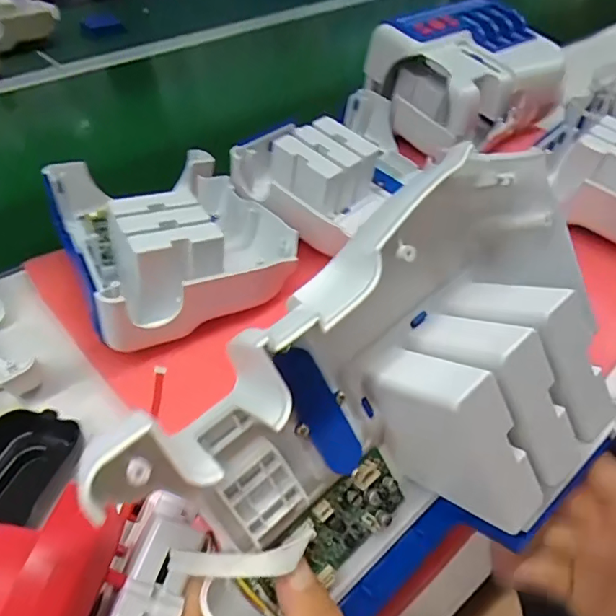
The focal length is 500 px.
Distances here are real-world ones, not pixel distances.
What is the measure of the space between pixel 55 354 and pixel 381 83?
0.39m

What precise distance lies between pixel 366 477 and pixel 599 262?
303 millimetres

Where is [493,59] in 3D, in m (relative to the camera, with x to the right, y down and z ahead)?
(0.181, -0.241, 0.490)

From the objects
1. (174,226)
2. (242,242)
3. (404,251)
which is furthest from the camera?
(242,242)

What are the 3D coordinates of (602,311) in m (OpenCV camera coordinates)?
(0.212, 0.003, 0.363)

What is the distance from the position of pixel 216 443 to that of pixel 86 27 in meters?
0.91

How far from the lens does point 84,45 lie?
855mm

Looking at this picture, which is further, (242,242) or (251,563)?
(242,242)

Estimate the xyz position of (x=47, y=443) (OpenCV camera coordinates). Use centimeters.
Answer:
(-15.0, 7.8, 29.0)

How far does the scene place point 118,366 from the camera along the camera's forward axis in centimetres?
32.5

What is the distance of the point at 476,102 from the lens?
469mm

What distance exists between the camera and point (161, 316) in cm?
34.2

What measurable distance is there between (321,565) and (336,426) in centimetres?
6.1

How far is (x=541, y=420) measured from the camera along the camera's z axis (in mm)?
174

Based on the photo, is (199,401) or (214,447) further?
(199,401)

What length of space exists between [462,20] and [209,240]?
1.246 feet

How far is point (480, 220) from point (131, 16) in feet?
3.27

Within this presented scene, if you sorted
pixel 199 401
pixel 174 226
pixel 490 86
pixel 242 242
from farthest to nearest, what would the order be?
pixel 490 86 > pixel 242 242 > pixel 199 401 > pixel 174 226

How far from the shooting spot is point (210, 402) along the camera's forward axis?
36.9 cm

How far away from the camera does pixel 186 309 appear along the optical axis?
318mm

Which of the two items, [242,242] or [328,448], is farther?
[242,242]

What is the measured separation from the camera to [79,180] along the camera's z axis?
413 millimetres

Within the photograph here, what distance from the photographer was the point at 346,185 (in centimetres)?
40.7
